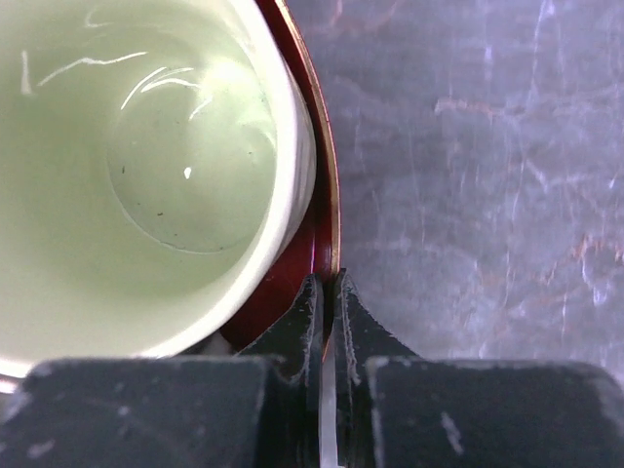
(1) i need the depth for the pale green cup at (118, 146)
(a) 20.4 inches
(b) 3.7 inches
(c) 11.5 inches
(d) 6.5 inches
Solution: (d) 6.5 inches
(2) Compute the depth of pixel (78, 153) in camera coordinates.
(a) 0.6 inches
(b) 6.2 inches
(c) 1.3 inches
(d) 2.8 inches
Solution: (b) 6.2 inches
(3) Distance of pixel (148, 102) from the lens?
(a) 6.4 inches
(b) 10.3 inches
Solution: (a) 6.4 inches
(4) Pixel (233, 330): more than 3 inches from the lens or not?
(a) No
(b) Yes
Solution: (b) Yes
